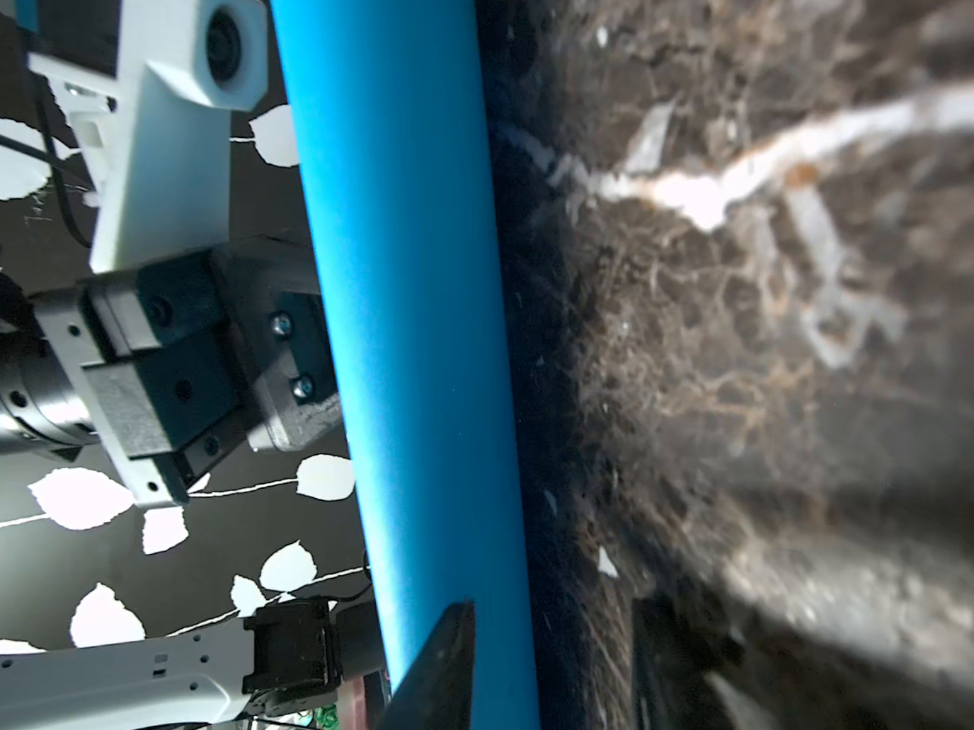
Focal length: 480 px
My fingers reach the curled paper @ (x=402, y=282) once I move 3 cm left, 6 cm up and 3 cm forward.
